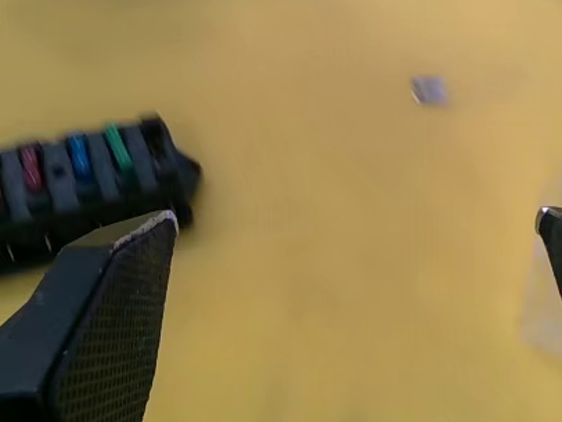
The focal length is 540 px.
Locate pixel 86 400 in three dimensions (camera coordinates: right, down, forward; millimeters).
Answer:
(-23, 22, 66)

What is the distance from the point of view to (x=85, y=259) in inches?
2.91

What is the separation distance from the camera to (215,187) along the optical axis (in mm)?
245

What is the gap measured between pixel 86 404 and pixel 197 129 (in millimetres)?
202

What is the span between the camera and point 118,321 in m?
0.075

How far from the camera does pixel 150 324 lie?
0.296ft

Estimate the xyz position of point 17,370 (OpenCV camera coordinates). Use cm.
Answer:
(-2.8, 1.7, 6.0)

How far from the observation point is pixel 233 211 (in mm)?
241

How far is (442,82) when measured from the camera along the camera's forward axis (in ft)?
0.976

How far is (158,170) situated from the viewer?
0.702 ft

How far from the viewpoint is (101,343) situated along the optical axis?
0.228 ft

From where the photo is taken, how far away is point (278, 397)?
0.199 meters

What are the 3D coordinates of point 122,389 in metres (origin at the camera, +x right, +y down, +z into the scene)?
(-0.022, 0.024, 0.077)
